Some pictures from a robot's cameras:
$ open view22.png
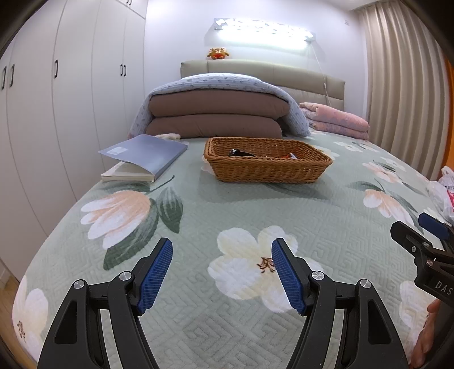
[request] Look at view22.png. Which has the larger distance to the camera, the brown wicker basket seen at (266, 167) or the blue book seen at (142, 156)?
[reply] The blue book.
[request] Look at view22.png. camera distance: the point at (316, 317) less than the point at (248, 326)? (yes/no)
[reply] Yes.
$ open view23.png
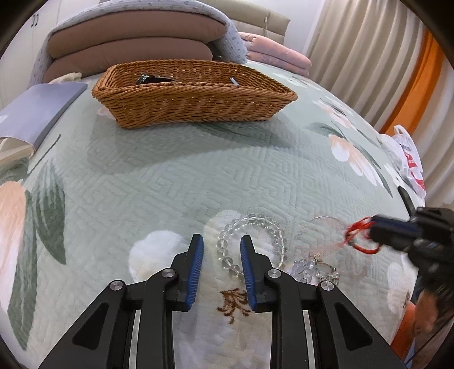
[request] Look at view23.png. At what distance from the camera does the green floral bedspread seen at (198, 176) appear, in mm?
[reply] Approximately 163 mm.
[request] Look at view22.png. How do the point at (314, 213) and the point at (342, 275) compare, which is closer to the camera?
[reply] The point at (342, 275).
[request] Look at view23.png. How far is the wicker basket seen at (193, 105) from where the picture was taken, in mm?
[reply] Approximately 183 mm.
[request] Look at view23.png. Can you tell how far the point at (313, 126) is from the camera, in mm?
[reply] Approximately 325 mm.
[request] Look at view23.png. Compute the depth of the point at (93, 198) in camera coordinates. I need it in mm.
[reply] Approximately 122 mm.
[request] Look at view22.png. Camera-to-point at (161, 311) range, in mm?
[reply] Approximately 140 mm.
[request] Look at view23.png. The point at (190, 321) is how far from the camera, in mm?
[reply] Approximately 88 mm.
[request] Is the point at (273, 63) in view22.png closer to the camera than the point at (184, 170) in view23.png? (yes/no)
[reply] No.
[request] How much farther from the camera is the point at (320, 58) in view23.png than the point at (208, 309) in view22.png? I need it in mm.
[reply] 1228 mm.
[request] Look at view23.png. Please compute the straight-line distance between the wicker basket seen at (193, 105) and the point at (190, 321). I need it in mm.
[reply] Approximately 207 mm.
